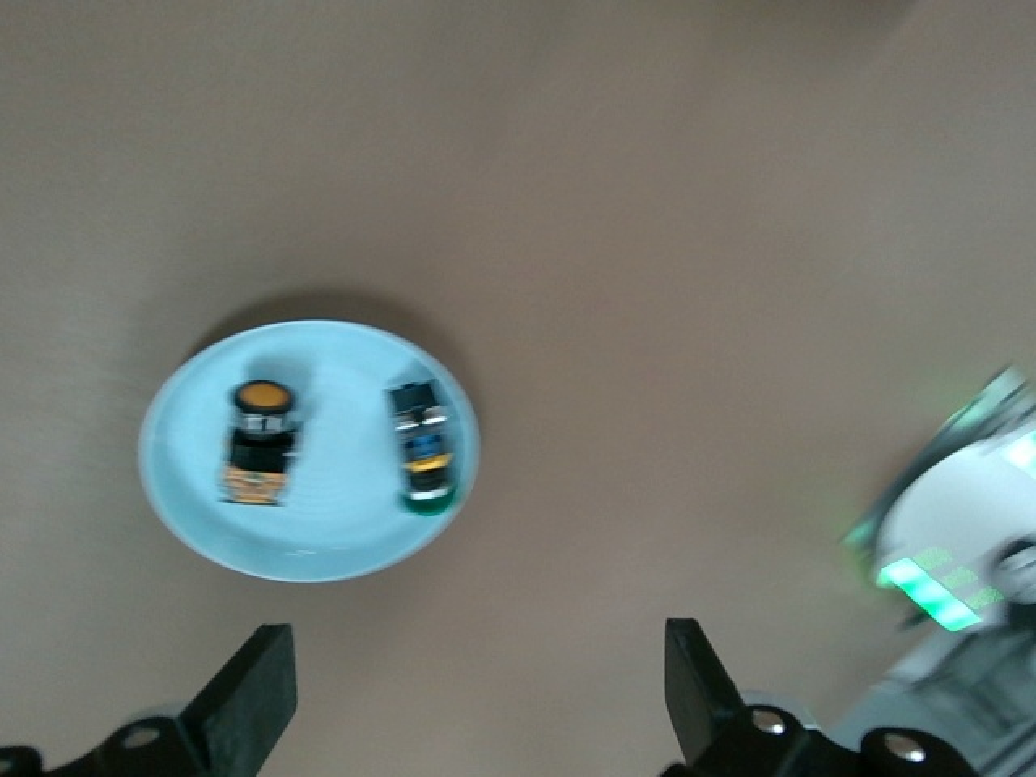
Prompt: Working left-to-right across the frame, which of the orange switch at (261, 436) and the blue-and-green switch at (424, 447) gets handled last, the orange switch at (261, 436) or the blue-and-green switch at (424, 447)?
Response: the blue-and-green switch

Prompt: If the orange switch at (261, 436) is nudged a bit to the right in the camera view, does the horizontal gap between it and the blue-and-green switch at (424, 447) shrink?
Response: yes

